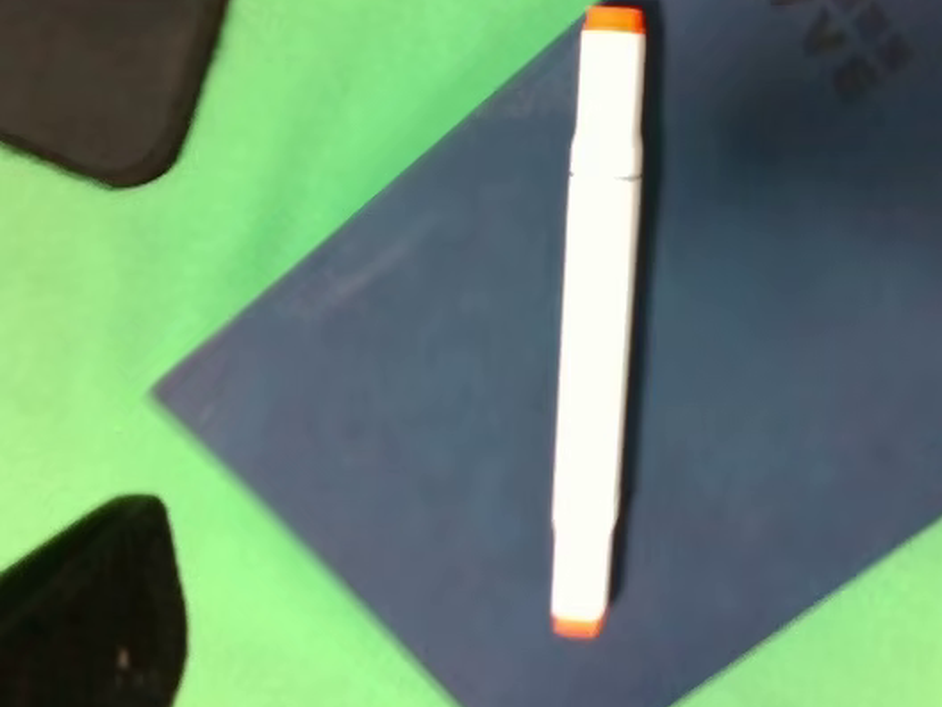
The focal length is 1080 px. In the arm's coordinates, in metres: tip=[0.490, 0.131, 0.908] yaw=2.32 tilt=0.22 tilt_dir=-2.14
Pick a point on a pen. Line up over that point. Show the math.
Pen: pixel (603, 182)
Spot straight below the gripper: (624, 311)
Error right in the image ≈ -0.005 m
Error up in the image ≈ 0.032 m
Image right, in the arm's axes = (cos(yaw), sin(yaw)) = (cos(2.32), sin(2.32)) = (-0.681, 0.732)
Image up, in the arm's axes = (-sin(yaw), cos(yaw)) = (-0.732, -0.681)
Move = error right * image right + error up * image up = -0.005 * (-0.681, 0.732) + 0.032 * (-0.732, -0.681) = (-0.020, -0.025) m
Goal = tip + move = (0.490, 0.131) + (-0.020, -0.025) = (0.470, 0.106) m
Length of the move = sqrt((-0.020)^2 + (-0.025)^2) = 0.032 m
Lined up before the move (within 0.02 m)? 0.032 >= 0.02, so no
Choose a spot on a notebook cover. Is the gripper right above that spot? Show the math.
Notebook cover: pixel (889, 291)
Spot straight below the gripper: (624, 311)
Error right in the image ≈ 0.066 m
Error up in the image ≈ 0.003 m
Image right, in the arm's axes = (cos(yaw), sin(yaw)) = (cos(2.32), sin(2.32)) = (-0.681, 0.732)
Image up, in the arm's axes = (-sin(yaw), cos(yaw)) = (-0.732, -0.681)
Move = error right * image right + error up * image up = 0.066 * (-0.681, 0.732) + 0.003 * (-0.732, -0.681) = (-0.047, 0.046) m
Goal = tip + move = (0.490, 0.131) + (-0.047, 0.046) = (0.443, 0.177) m
Length of the move = sqrt((-0.047)^2 + 0.046^2) = 0.066 m
Lined up (within 0.02 m)? 0.066 >= 0.02, so no
